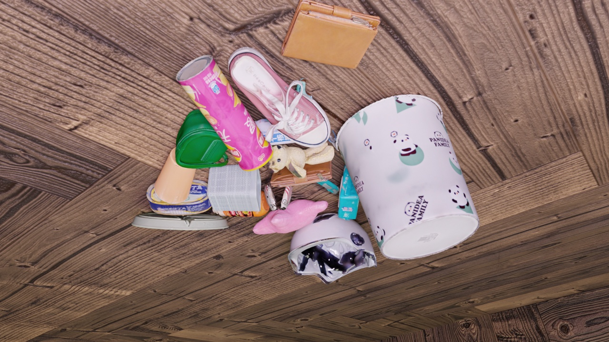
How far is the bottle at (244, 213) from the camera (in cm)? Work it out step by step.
Edge pixels: (214, 213), (265, 195)
Actual size across the line of sight ≈ 13.5 cm
Apparent size = √((265 - 214)² + (213 - 195)²) = 54 px
Focal length ≈ 440 px
Distance from the camera = focal length · actual size / apparent size = 440 · 13.5 / 54 = 110.0 cm
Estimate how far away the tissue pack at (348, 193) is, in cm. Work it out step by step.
Edge pixels: (346, 166), (342, 218)
Actual size across the line of sight ≈ 12.6 cm
Apparent size = √((346 - 342)² + (218 - 166)²) = 52 px
Distance from the camera = focal length · actual size / apparent size = 440 · 12.6 / 52 = 106.6 cm
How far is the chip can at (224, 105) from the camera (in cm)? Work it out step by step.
Edge pixels: (190, 61), (260, 167)
Actual size across the line of sight ≈ 22.2 cm
Apparent size = √((260 - 190)² + (167 - 61)²) = 127 px
Distance from the camera = focal length · actual size / apparent size = 440 · 22.2 / 127 = 76.9 cm
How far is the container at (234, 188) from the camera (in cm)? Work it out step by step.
Edge pixels: (207, 188), (261, 188)
Actual size across the line of sight ≈ 12.3 cm
Apparent size = 261 - 207 = 54 px
Distance from the camera = focal length · actual size / apparent size = 440 · 12.3 / 54 = 100.2 cm
